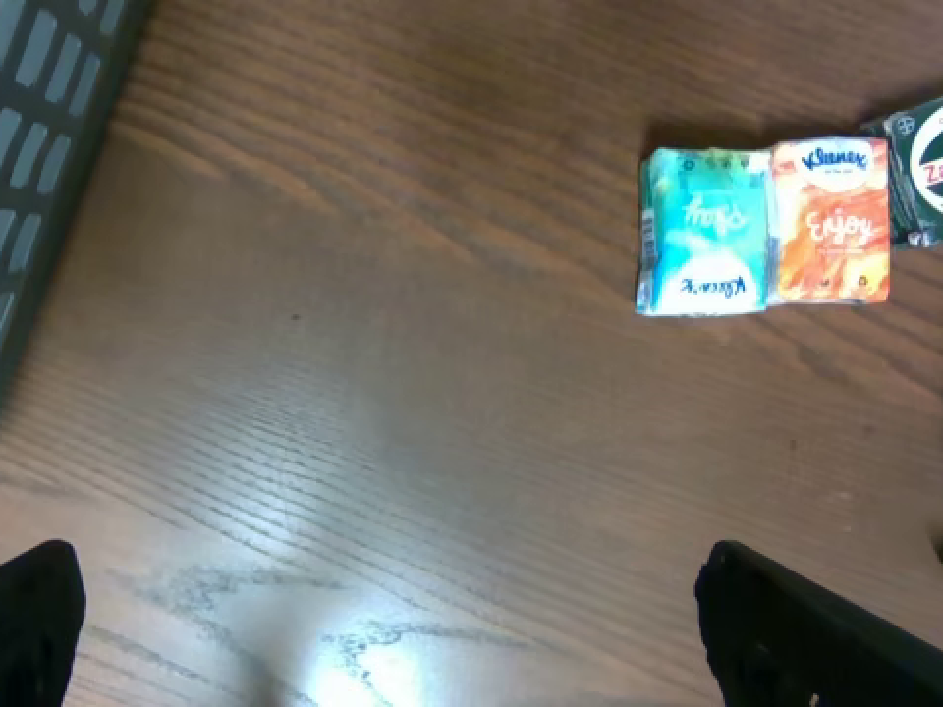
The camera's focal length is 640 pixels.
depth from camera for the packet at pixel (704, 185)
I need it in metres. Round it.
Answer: Its depth is about 0.28 m.
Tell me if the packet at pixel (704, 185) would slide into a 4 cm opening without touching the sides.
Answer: No.
